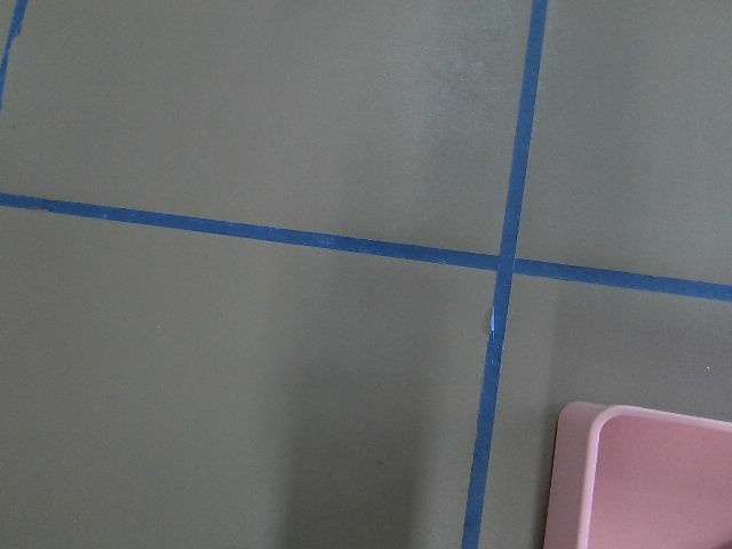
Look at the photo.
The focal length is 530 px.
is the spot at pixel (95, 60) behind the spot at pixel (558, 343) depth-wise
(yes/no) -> yes
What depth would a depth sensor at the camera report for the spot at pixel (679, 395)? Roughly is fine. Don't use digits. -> thirty-two centimetres
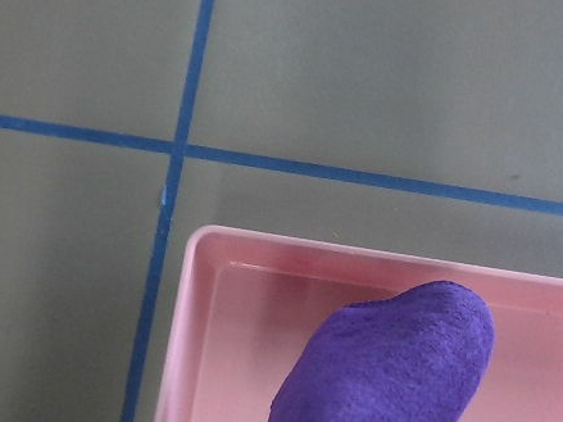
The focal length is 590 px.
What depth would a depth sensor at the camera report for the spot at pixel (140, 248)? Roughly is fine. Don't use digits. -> forty-four centimetres
